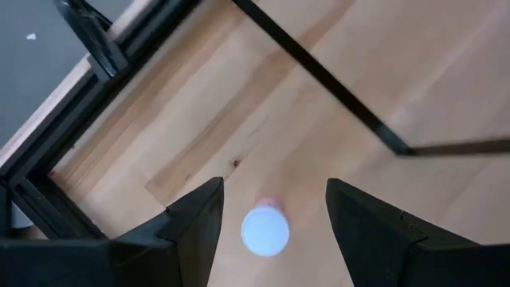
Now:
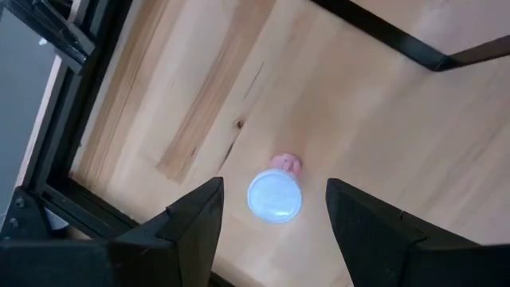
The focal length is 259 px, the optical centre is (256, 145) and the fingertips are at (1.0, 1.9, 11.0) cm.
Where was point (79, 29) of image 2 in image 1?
[118, 47]
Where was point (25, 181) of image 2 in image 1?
[4, 169]
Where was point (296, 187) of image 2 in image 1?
[285, 223]
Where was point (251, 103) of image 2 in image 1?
[250, 147]
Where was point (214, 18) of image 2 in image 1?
[235, 72]
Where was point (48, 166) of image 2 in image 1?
[35, 159]
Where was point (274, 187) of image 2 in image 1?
[265, 221]
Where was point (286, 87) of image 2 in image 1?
[283, 141]
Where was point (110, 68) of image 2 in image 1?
[127, 88]
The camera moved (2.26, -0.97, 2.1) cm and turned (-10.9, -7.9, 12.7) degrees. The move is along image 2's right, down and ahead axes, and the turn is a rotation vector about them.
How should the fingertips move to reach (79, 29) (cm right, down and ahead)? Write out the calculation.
Match in image 1: (118, 47)
Lens distortion: small
Corrected for the turn = (118, 47) rotated by (10.9, 7.9, -12.7) degrees = (129, 26)
Shift in x = 129 - 79 = 50 px
Pixels from centre = 129 - 256 = -127 px
Depth = (focal length * move right - pixels from centre * move ahead) / shift = (259 * 2.26 - (-127) * 2.1) / 50 = (585.34 - (-266.7)) / 50 = 852.04 / 50 = 17.0 cm
Right of the camera: about -11.8 cm
Down from the camera: about -7.8 cm
From the fingertips = (right, down, depth) - fingertips = (-11.8, -7.8, 17.0) - (1.0, 1.9, 11.0) = (-12.8, -9.7, 6.0) cm
Between the fingers? no
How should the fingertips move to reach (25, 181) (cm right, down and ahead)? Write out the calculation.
Match in image 1: (4, 169)
Lens distortion: small
Corrected for the turn = (4, 169) rotated by (10.9, 7.9, -12.7) degrees = (73, 165)
Shift in x = 73 - 25 = 48 px
Pixels from centre = 73 - 256 = -183 px
Depth = (focal length * move right - pixels from centre * move ahead) / shift = (259 * 2.26 - (-183) * 2.1) / 48 = (585.34 - (-384.3)) / 48 = 969.64 / 48 = 20.2 cm
Right of the camera: about -18.3 cm
Down from the camera: about 2.8 cm
From the fingertips = (right, down, depth) - fingertips = (-18.3, 2.8, 20.2) - (1.0, 1.9, 11.0) = (-19.3, 0.9, 9.2) cm
Between the fingers? no
